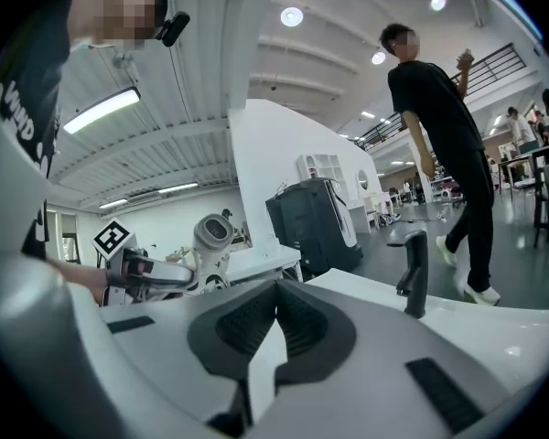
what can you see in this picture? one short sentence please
a gripper in front, a person walking, another person at the left edge, a big dark case-like object, white tables, shelves and ceiling lights.
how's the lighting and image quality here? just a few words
brightly lit, wide fisheye view, a bit soft
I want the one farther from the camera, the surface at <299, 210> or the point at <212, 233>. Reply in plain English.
The surface at <299, 210>, I'd say.
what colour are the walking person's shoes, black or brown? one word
white
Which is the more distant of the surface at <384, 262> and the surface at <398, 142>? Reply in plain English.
The surface at <398, 142> is further.
